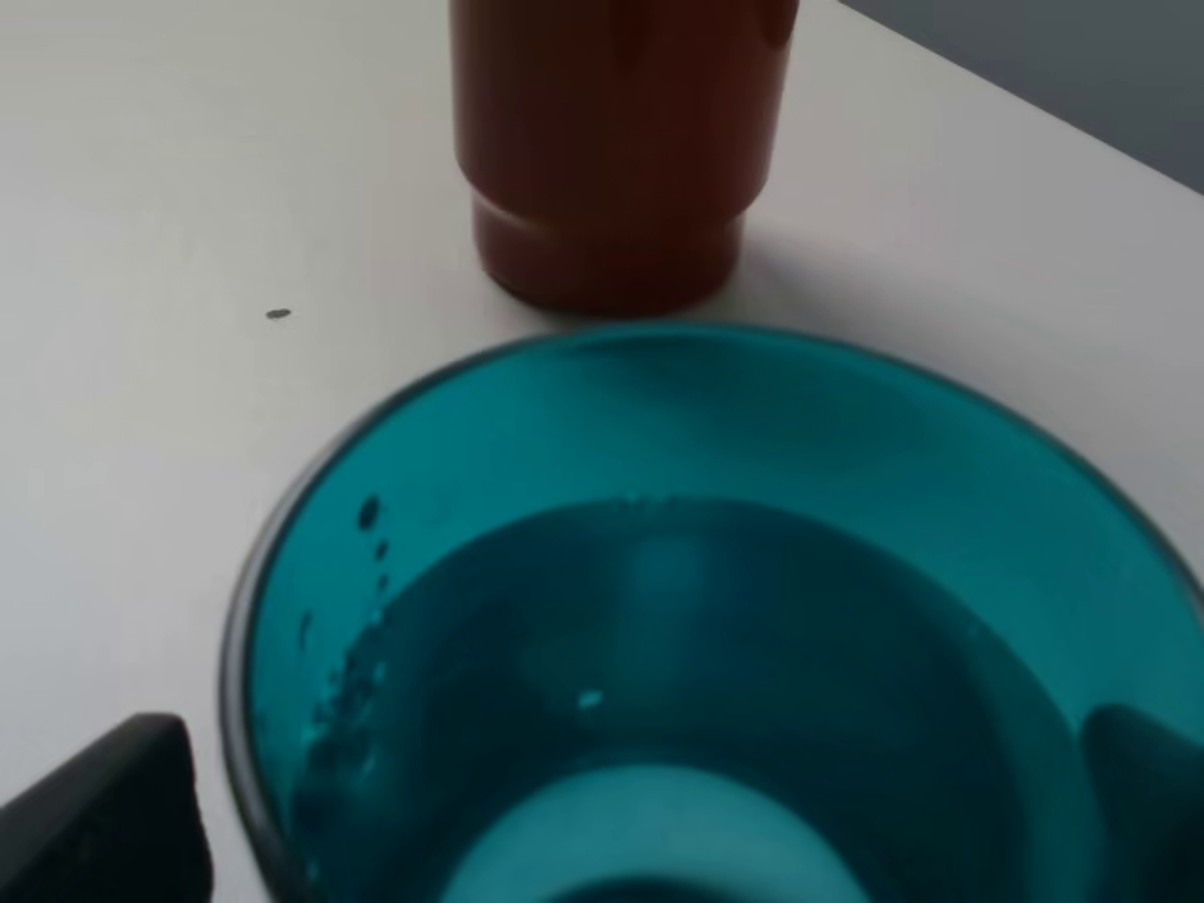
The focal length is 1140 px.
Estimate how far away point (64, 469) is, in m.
0.226
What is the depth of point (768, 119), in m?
0.262
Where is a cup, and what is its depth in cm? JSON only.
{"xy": [616, 121], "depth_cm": 24.1}
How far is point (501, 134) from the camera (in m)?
0.254
